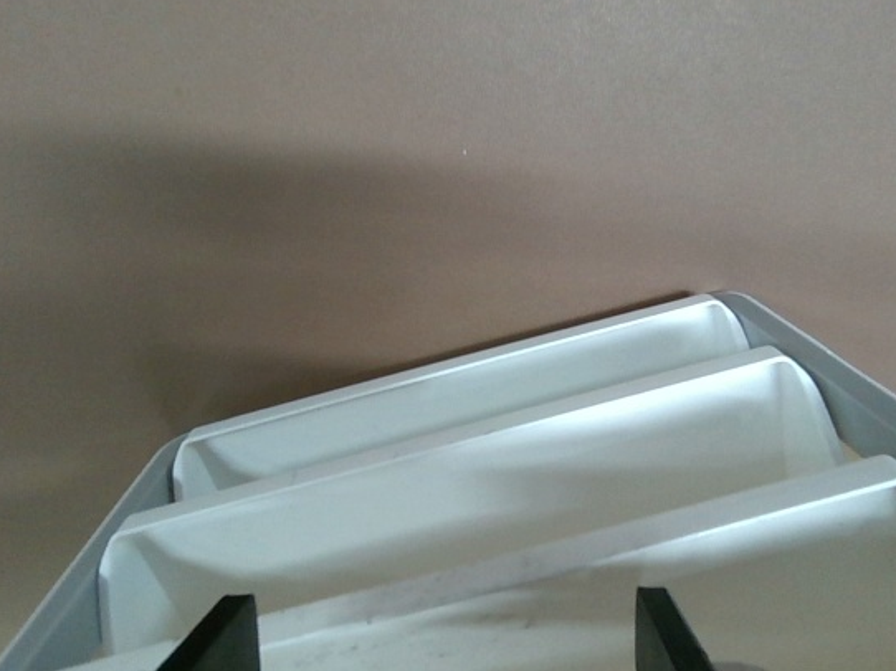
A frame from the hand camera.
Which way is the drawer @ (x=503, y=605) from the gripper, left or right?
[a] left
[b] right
[b] right
